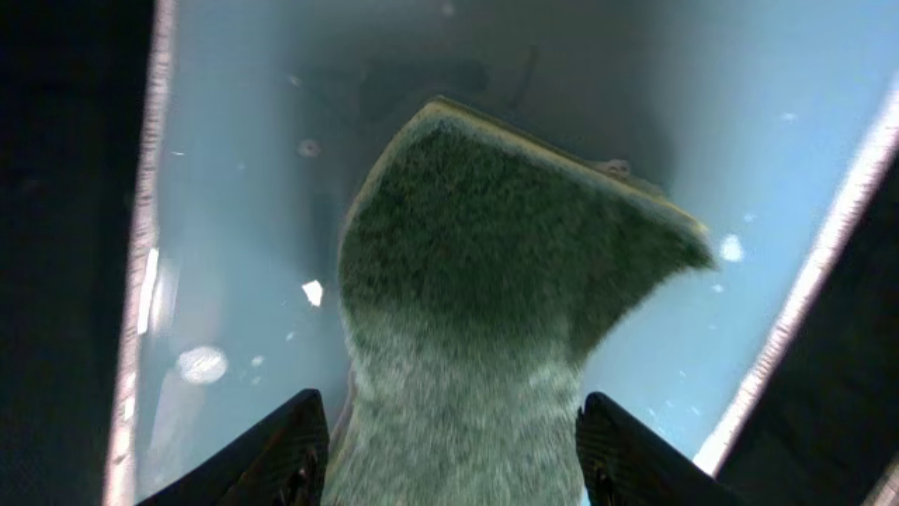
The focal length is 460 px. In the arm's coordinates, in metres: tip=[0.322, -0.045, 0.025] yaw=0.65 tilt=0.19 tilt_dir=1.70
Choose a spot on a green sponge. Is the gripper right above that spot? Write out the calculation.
Green sponge: pixel (493, 281)
Going straight down, the gripper lands at: (446, 396)
Offset right in the picture ≈ 0.010 m
Offset up in the picture ≈ 0.026 m
Picture right, in the arm's axes = (cos(yaw), sin(yaw)) = (cos(0.65), sin(0.65)) = (0.796, 0.605)
Picture up, in the arm's axes = (-sin(yaw), cos(yaw)) = (-0.605, 0.796)
Move = offset right · picture right + offset up · picture up = 0.010 · (0.796, 0.605) + 0.026 · (-0.605, 0.796) = (-0.008, 0.027) m
New position = tip + move = (0.322, -0.045) + (-0.008, 0.027) = (0.314, -0.018) m
Distance to move = √((-0.008)² + 0.027²) = 0.028 m
Lined up (within 0.02 m)? 0.028 ≥ 0.02, so no
